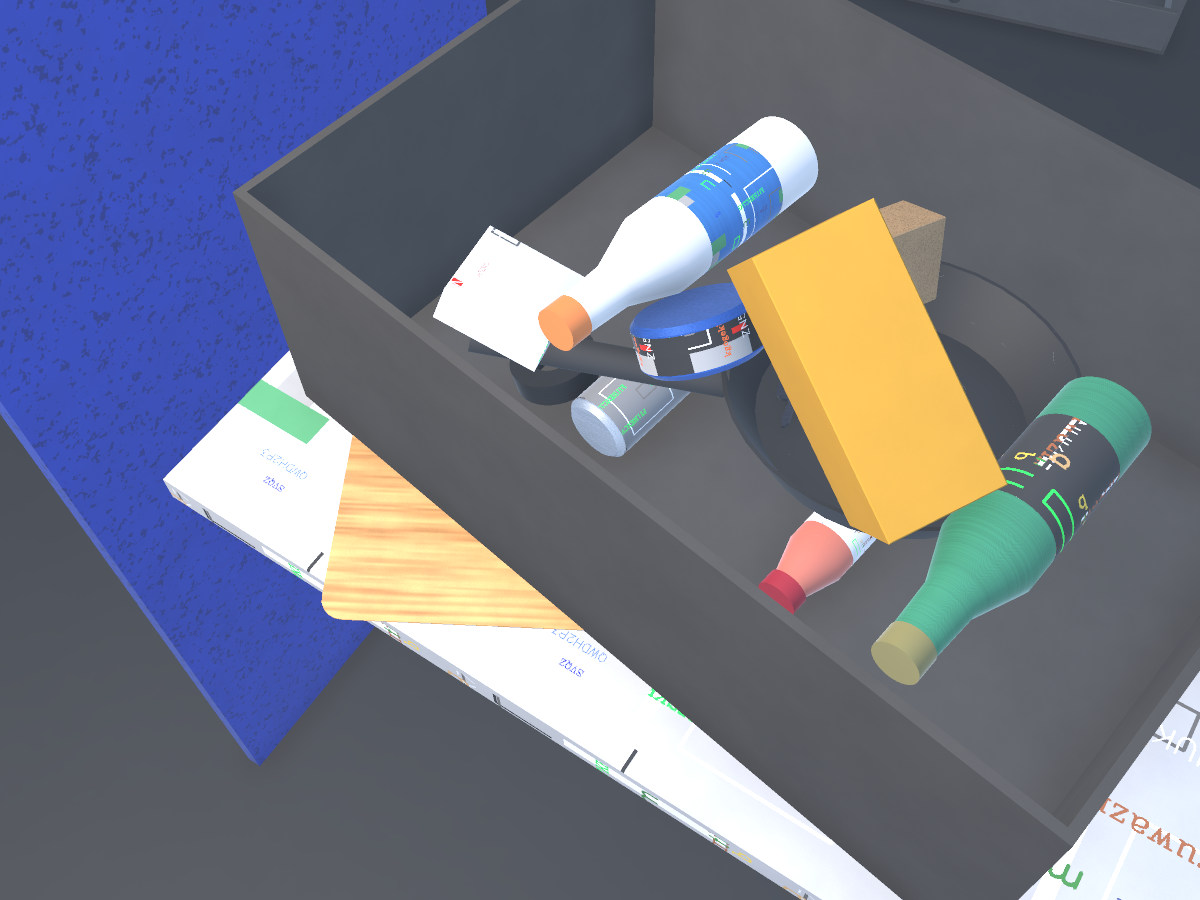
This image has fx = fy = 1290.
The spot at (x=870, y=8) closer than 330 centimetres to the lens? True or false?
true
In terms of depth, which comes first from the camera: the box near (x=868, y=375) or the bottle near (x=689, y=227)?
the box
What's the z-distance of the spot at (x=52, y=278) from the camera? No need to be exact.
101 centimetres
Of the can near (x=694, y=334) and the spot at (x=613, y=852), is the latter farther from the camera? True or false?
true
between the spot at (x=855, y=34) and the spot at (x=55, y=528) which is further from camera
the spot at (x=55, y=528)
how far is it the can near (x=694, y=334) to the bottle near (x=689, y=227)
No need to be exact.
8 centimetres
